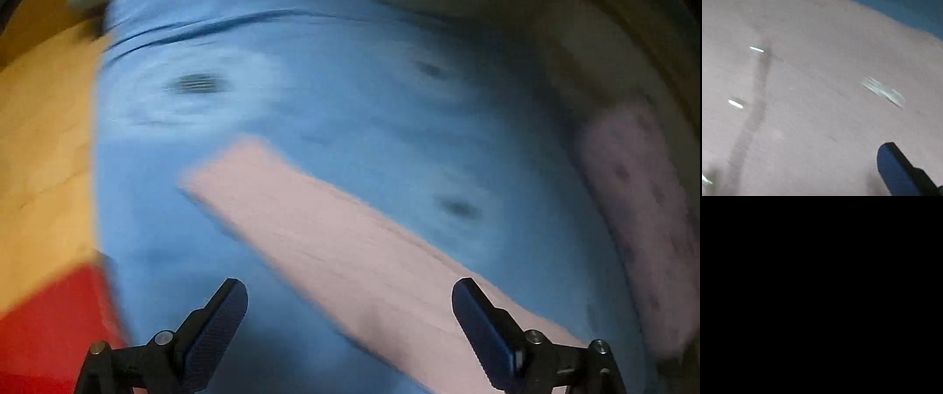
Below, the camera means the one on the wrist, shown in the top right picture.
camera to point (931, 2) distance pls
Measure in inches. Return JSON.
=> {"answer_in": 16.9}
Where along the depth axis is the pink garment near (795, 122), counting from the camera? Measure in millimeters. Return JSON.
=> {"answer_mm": 170}
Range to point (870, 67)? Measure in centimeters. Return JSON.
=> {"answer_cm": 22.3}
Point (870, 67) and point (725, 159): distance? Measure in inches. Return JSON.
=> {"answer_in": 6.3}
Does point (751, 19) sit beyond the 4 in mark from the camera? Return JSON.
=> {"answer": true}
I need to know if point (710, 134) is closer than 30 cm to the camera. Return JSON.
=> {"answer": true}
